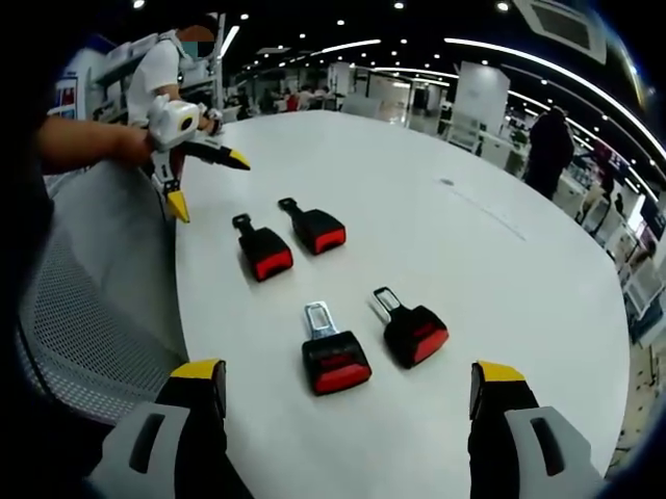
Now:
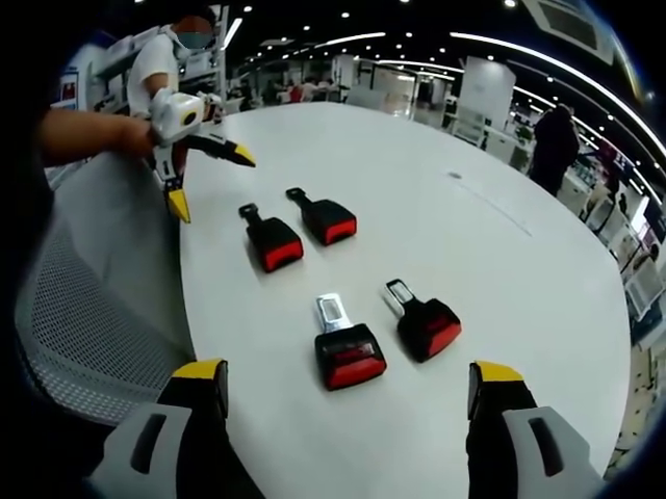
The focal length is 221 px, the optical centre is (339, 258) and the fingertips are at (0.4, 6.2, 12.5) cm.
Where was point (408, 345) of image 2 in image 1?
[394, 352]
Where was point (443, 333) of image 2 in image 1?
[430, 339]
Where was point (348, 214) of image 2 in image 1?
[337, 224]
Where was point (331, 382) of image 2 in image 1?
[318, 387]
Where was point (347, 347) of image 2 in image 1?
[332, 354]
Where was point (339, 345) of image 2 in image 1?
[325, 352]
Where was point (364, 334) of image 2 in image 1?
[350, 341]
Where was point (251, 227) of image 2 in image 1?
[243, 237]
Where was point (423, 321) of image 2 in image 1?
[409, 328]
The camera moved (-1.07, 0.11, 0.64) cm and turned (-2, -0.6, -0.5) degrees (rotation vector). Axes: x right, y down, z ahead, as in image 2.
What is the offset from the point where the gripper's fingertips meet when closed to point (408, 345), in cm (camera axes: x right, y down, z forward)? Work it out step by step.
Match in image 1: (394, 352)
Lens distortion: too large to triangulate
Depth ≈ 19.4 cm
Right of the camera ≈ 6.6 cm
Down from the camera ≈ 8.4 cm
Offset = (right, down, depth) − fingertips = (6.6, 8.4, 19.4) − (0.4, 6.2, 12.5) = (6.2, 2.2, 6.9) cm
If I closed now, would that point be between the fingertips? no
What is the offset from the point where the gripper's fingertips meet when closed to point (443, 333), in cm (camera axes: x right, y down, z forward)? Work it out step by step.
Match in image 1: (430, 339)
Lens distortion: too large to triangulate
Depth ≈ 18.0 cm
Right of the camera ≈ 9.6 cm
Down from the camera ≈ 6.9 cm
Offset = (right, down, depth) − fingertips = (9.6, 6.9, 18.0) − (0.4, 6.2, 12.5) = (9.2, 0.7, 5.5) cm
If I closed now, would that point be between the fingertips? no
